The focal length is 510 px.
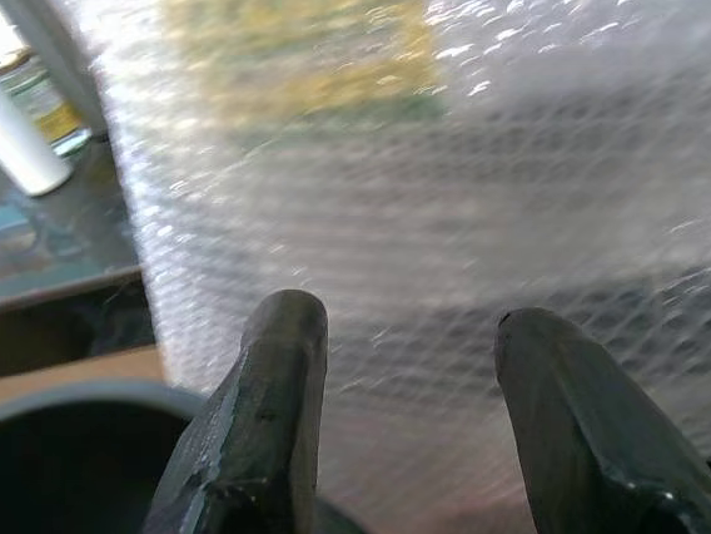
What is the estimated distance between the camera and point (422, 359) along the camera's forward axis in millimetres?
176

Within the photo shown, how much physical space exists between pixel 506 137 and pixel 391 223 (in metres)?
0.042

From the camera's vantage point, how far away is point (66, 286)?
457 mm

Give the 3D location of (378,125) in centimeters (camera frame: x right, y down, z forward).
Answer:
(0.7, -4.0, 14.4)

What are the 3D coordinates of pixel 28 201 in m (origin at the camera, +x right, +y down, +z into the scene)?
(-0.371, -0.075, 0.586)

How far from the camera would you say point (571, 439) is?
6.8cm

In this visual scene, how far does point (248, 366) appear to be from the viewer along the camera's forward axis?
0.233 feet

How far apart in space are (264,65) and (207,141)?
0.032 m

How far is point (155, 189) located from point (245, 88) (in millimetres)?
48

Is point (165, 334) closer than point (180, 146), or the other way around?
point (180, 146)

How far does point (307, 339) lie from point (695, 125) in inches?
4.43

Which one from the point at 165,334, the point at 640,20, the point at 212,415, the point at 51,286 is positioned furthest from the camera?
the point at 51,286

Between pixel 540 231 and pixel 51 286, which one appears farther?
pixel 51 286

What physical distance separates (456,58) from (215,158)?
7.9 cm

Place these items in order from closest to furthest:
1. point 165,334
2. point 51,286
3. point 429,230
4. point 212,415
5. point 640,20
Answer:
point 212,415, point 640,20, point 429,230, point 165,334, point 51,286

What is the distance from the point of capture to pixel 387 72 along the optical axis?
0.135 metres

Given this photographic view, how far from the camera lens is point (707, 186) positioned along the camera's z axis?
5.20 inches

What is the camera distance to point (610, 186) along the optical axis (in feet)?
0.448

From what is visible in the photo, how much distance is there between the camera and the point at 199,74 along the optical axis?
0.151 metres

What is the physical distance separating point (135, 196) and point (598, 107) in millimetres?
146

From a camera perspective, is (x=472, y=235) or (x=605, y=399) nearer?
(x=605, y=399)

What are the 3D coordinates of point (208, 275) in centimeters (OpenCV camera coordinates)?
(-5.4, 0.3, 18.8)

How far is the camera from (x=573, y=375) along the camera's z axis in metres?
0.070
